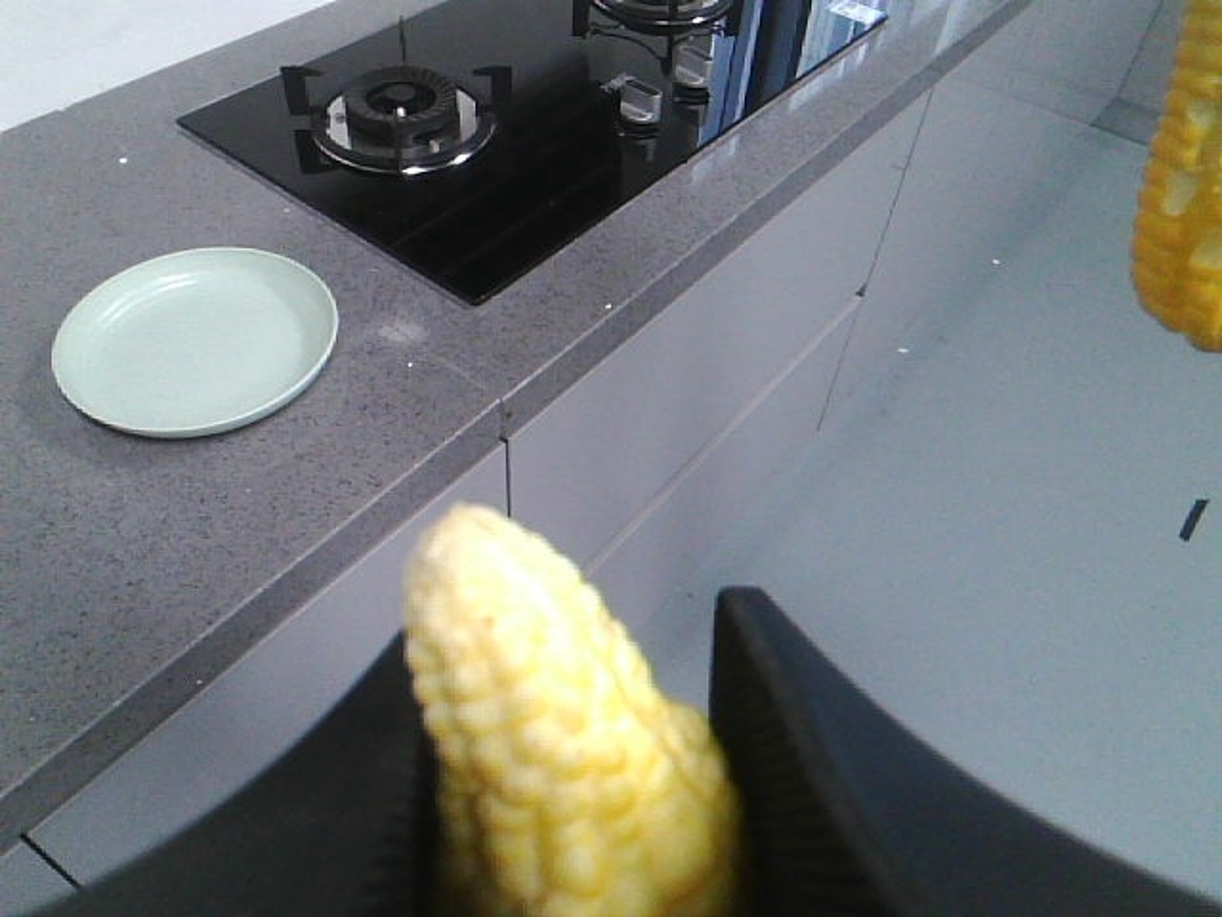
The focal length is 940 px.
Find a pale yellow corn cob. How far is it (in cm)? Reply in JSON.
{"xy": [1177, 230], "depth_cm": 21.0}
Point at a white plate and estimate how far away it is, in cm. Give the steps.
Pixel: (197, 342)
Edge pixels: (54, 342), (333, 342)
Size in the image = 333 - 54 = 279 px
True size ~ 19.5 cm
Distance from the camera = focal length * true size / size in the image = 940 * 19.5 / 279 = 65.7 cm
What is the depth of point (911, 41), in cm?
113.1
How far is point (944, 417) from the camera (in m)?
1.88
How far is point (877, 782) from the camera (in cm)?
7.5
